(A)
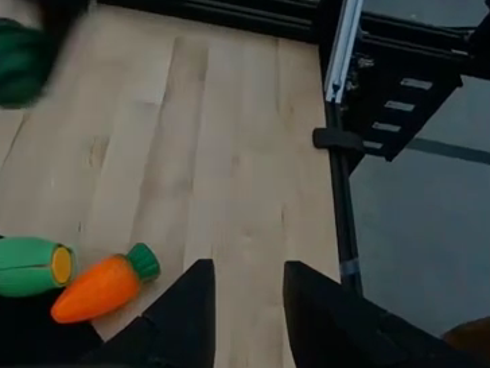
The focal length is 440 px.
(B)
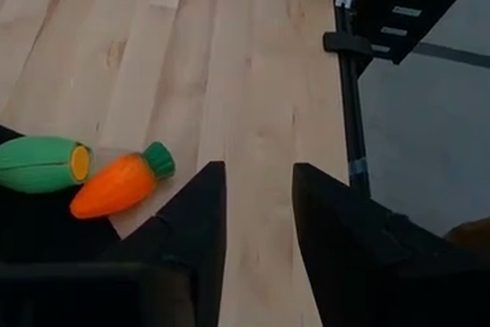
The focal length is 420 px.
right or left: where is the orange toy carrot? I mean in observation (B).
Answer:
Left
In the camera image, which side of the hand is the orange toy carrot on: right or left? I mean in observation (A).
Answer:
Left
